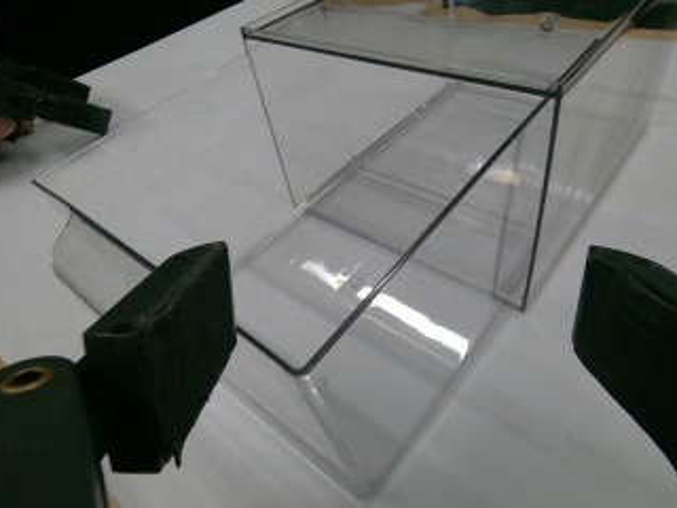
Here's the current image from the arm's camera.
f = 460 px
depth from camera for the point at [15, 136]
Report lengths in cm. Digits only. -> 42.7
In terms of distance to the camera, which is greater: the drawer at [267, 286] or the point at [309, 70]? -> drawer at [267, 286]
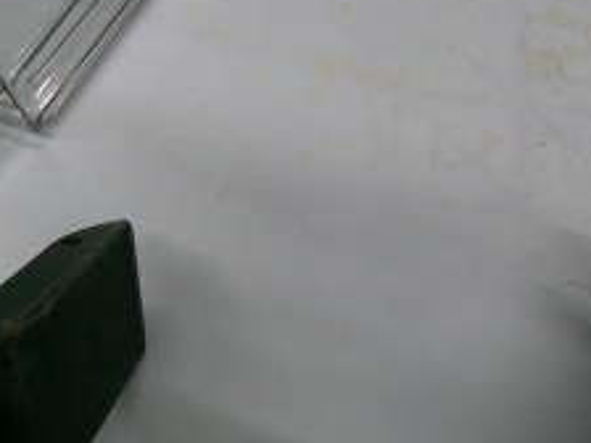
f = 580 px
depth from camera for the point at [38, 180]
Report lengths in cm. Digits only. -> 12.2
